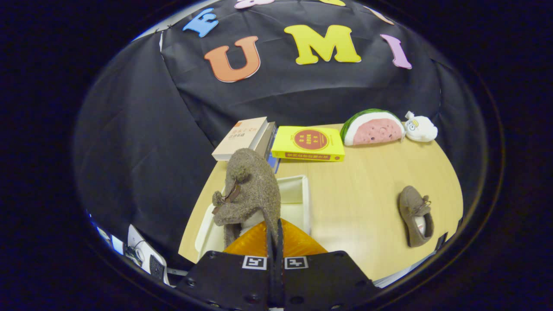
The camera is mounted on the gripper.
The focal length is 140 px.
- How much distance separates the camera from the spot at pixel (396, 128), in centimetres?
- 41.7 cm.
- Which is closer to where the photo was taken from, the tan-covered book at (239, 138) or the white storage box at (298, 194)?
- The white storage box.
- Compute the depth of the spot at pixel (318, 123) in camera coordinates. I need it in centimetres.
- 80.0 cm.
